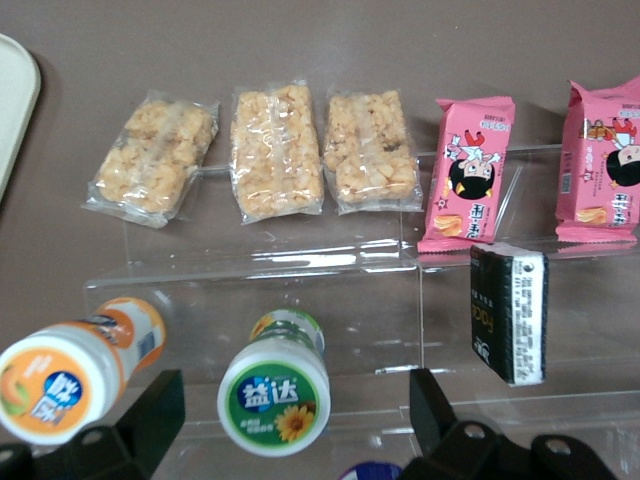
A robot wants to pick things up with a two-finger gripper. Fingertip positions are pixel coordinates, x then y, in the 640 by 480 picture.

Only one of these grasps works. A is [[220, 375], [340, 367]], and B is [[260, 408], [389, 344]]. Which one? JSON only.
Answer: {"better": "A", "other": "finger_hits_object"}

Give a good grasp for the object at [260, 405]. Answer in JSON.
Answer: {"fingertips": [[213, 362], [345, 395]]}

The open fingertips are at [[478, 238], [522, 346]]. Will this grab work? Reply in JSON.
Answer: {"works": false, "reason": "finger_hits_object"}

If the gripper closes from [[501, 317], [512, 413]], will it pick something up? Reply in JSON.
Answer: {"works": false, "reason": "finger_hits_object"}

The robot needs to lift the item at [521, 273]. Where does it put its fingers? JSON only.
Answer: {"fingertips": [[494, 377], [516, 237]]}

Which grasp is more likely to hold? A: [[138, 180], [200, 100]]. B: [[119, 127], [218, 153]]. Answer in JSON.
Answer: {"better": "B", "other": "finger_hits_object"}

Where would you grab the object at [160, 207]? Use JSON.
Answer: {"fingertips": [[112, 140], [213, 173]]}

